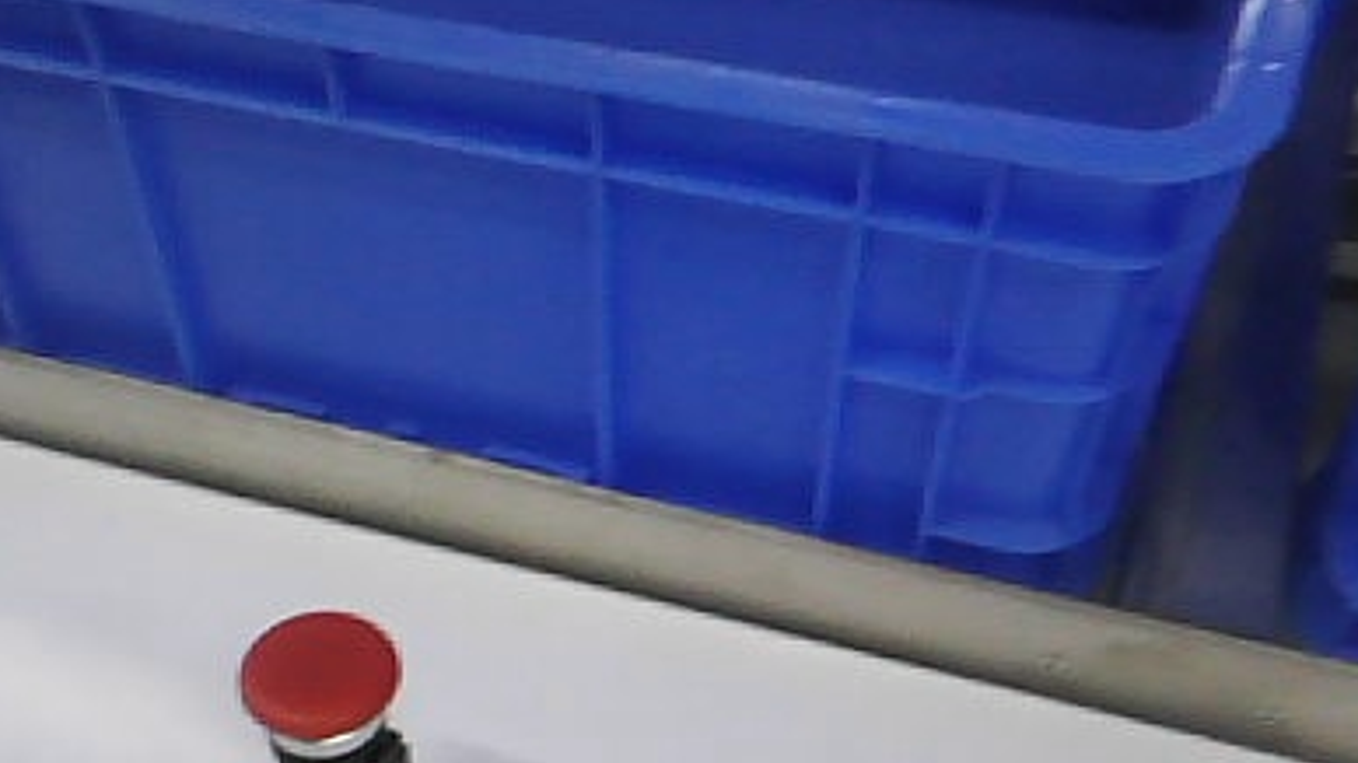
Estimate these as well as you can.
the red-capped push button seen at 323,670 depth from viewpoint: 40.1 cm
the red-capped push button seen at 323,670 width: 3.7 cm
